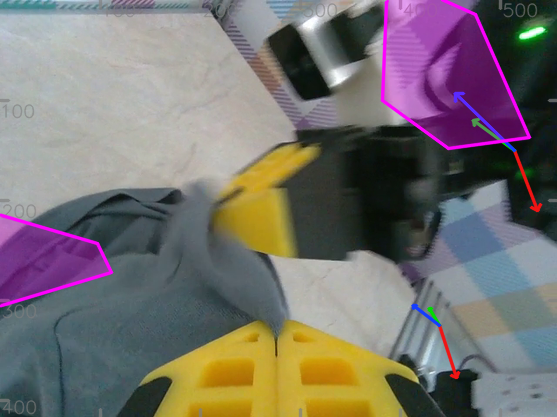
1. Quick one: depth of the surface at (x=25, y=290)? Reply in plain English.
The camera is 30.1 cm from the surface at (x=25, y=290).
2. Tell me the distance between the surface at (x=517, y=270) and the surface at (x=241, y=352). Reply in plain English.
Estimated: 72.6 cm.
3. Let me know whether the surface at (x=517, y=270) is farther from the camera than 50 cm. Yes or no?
yes
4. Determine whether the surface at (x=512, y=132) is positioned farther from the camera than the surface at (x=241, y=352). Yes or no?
yes
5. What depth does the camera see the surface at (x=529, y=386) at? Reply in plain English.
Close to 37.6 cm.
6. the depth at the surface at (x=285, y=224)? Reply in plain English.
15.3 cm or so.
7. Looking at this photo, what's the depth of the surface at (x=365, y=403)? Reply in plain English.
Looks like 5.7 cm.
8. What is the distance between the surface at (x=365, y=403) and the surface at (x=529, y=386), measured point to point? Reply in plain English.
approx 44.7 cm
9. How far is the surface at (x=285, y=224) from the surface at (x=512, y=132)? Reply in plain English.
They're about 15.6 cm apart.
